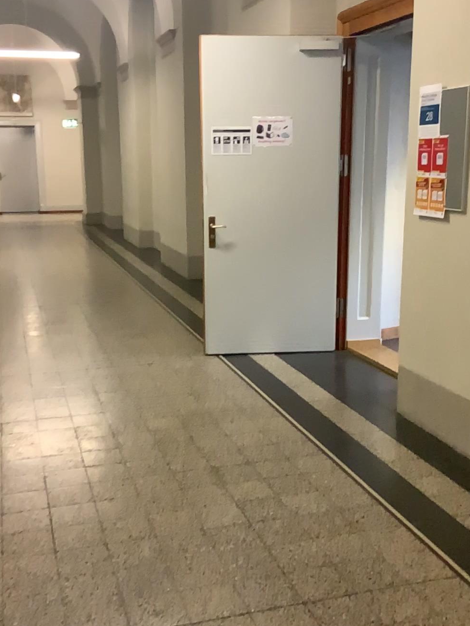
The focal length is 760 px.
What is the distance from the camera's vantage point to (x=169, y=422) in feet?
14.5

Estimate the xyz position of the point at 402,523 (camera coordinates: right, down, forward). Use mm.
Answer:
(705, 883, 3228)

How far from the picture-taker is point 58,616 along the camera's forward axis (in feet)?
8.42

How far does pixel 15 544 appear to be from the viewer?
3030 millimetres

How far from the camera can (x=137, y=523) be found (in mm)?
3224

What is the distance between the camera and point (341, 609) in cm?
262

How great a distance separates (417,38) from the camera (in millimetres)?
4037

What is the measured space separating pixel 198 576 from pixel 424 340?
2.01m

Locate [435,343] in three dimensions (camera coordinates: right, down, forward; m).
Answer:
(1.08, 0.17, 4.15)

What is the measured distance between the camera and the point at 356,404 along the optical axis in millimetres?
4672

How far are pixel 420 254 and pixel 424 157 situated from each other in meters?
0.52

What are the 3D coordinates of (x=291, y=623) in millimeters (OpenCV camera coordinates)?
(188, 1029, 2540)

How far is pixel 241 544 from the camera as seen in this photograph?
305 centimetres

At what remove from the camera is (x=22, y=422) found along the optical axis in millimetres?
4388
